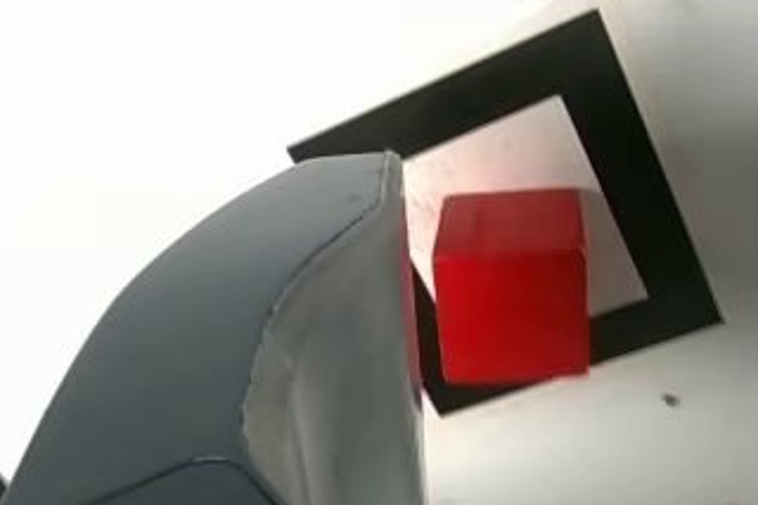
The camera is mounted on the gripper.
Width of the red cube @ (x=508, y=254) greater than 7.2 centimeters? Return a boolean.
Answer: false
